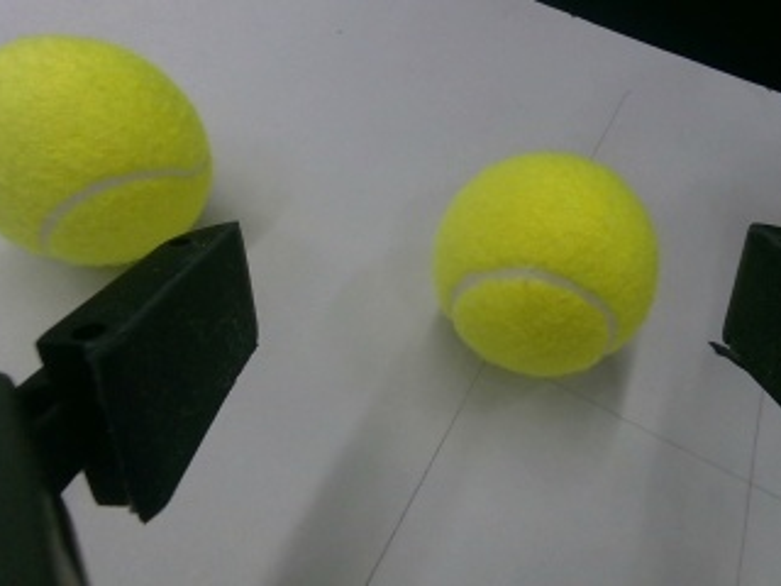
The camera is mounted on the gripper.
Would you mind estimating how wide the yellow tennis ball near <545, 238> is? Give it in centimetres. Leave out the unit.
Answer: 6.1
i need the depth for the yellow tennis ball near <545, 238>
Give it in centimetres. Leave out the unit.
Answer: 13.2
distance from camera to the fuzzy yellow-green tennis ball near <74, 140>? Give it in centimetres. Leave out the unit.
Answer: 13.3
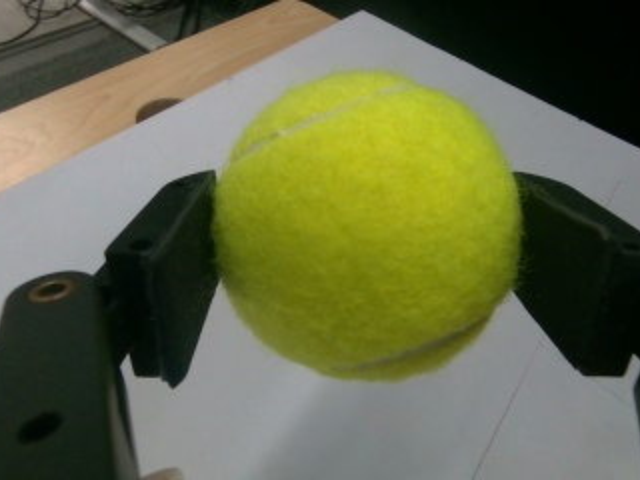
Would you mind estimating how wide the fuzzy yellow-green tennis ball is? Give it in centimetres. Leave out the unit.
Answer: 6.7
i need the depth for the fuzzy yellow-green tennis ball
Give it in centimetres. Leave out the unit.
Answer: 8.1
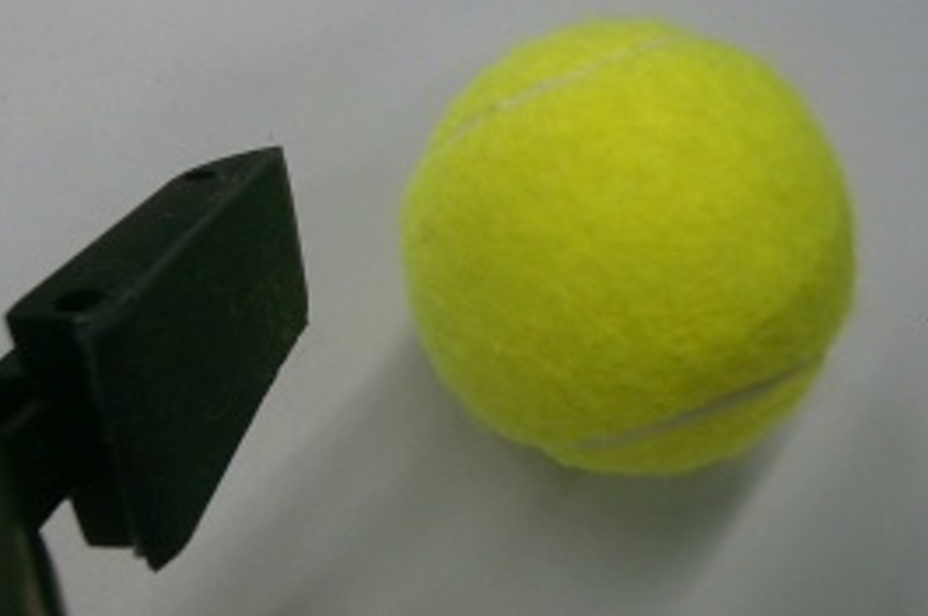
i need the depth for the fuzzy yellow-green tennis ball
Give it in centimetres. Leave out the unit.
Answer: 8.5
